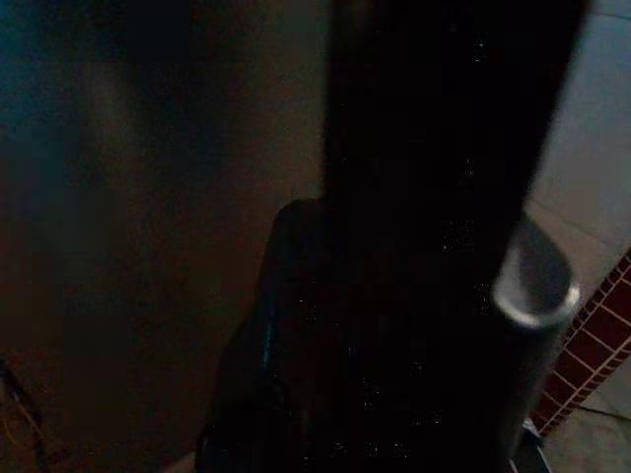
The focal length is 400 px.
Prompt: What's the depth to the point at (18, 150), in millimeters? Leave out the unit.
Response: 300

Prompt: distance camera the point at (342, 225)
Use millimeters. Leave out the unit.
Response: 63

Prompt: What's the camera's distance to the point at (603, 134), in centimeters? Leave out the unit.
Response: 44.8

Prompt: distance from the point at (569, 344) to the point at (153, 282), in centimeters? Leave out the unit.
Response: 55.3

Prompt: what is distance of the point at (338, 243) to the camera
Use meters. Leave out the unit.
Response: 0.063

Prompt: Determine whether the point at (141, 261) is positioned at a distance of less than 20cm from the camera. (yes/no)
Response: no

